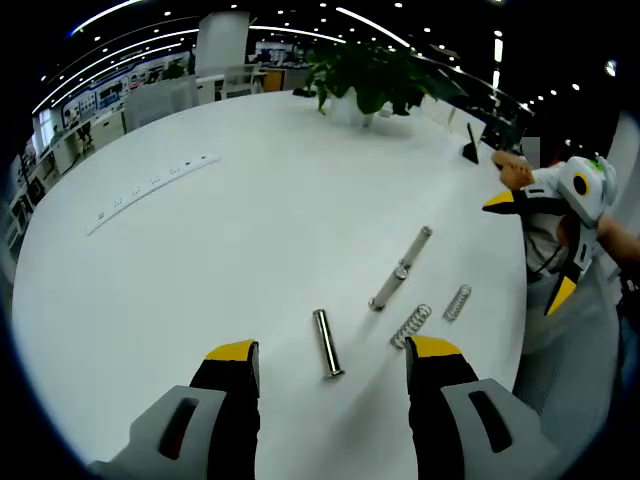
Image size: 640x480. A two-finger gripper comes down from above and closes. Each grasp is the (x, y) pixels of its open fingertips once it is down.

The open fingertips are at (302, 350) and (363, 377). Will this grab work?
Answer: No

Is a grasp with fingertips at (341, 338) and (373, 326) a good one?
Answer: No

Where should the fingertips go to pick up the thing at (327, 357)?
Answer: [[307, 347], [344, 338]]

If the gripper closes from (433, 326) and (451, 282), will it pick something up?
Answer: No

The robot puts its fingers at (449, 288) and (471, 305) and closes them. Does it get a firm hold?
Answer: Yes

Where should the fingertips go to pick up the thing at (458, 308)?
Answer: [[441, 329], [468, 284]]

